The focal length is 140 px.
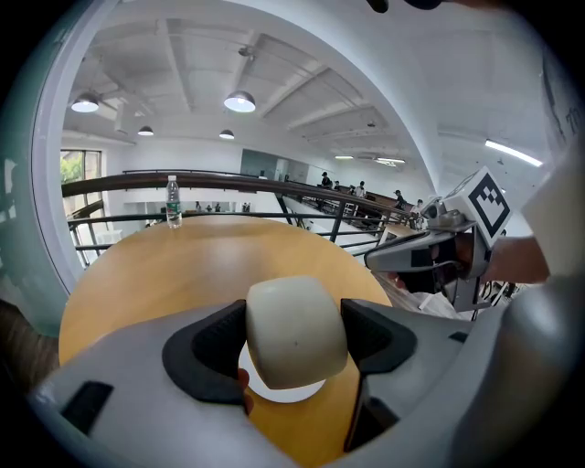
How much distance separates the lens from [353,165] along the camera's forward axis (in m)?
6.339

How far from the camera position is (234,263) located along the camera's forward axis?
393mm

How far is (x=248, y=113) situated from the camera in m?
4.561

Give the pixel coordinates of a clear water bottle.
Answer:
[172,203]

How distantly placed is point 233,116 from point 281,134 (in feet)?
7.870

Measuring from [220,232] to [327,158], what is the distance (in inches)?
322.31

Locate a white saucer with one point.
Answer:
(290, 392)

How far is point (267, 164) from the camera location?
6.464 meters

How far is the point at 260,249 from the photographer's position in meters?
0.493

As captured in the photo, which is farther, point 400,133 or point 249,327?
point 400,133

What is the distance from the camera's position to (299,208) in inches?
219.97

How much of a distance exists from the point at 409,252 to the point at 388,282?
2039mm

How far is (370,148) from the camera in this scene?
15.967ft

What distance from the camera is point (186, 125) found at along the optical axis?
385.8cm

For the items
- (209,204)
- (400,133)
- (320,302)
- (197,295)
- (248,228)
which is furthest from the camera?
(209,204)

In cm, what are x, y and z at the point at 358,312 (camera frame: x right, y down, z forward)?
(4.7, 5.6, 8.2)

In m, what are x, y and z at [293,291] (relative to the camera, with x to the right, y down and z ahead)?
(0.002, 0.045, 0.101)

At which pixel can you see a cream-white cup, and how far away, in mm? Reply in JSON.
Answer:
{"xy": [294, 331], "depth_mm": 81}

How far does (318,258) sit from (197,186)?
27.90 inches

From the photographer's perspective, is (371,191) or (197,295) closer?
(197,295)
